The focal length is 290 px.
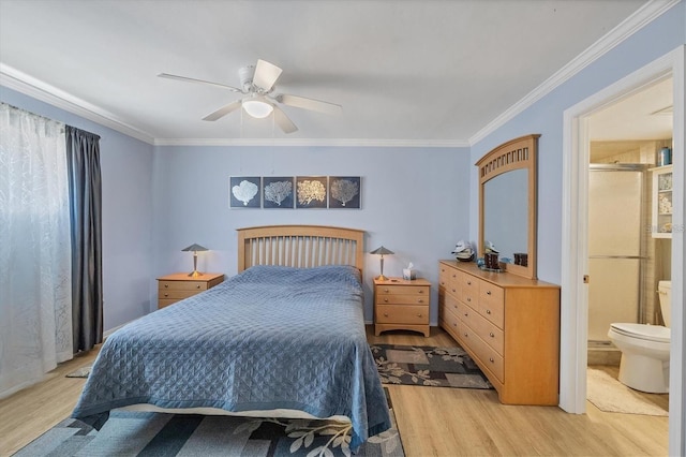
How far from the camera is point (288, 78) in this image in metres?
2.24

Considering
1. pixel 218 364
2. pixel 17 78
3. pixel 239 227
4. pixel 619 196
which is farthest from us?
pixel 239 227

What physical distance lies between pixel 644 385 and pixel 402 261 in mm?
2445

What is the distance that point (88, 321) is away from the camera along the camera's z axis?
2.89m

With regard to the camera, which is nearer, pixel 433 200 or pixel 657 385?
pixel 657 385

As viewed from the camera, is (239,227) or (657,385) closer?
(657,385)

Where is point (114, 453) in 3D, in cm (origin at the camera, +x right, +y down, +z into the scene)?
(-135, 133, 169)

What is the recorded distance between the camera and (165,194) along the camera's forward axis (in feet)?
13.1

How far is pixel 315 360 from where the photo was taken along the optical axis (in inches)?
67.2

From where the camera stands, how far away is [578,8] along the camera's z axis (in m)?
1.53

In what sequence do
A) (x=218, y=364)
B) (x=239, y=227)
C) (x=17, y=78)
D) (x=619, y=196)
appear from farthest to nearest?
(x=239, y=227) → (x=619, y=196) → (x=17, y=78) → (x=218, y=364)

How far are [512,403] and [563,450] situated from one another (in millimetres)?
440

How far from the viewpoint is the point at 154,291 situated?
3.95 m

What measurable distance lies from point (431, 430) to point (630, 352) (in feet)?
6.38

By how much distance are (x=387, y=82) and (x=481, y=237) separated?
7.25 feet

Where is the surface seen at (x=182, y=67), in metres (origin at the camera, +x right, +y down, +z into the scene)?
(-1.18, -1.19, 2.11)

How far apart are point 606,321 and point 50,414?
16.2ft

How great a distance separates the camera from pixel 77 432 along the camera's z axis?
1.86 metres

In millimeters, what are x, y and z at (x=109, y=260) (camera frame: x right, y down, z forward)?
(-2706, 367, 3320)

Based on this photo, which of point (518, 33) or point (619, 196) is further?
point (619, 196)

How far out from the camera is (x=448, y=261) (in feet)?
12.2

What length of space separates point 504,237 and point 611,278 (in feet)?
3.88

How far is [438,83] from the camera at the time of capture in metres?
2.33
